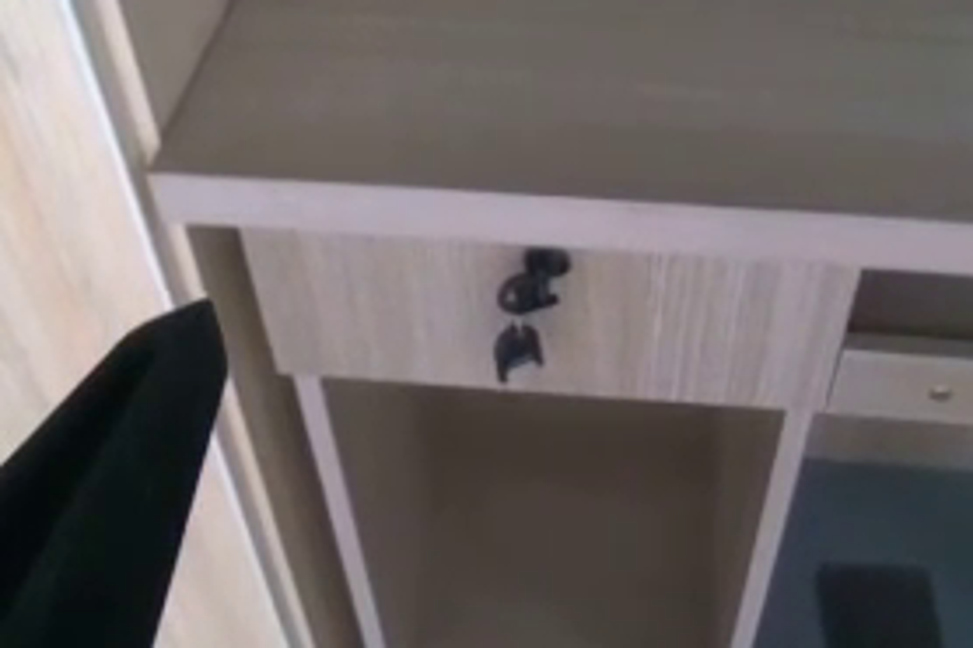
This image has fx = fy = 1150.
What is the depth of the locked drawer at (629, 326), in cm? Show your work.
Real size ≈ 28.9 cm
Endpoints: (259, 303), (839, 339)
Apparent size = √((839 − 259)² + (339 − 303)²) = 581 px
Depth = focal length × real size ÷ apparent size = 1150 × 28.9 ÷ 581 = 57.2 cm
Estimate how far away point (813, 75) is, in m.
0.555
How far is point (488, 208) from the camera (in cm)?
50.1
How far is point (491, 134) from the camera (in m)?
0.523
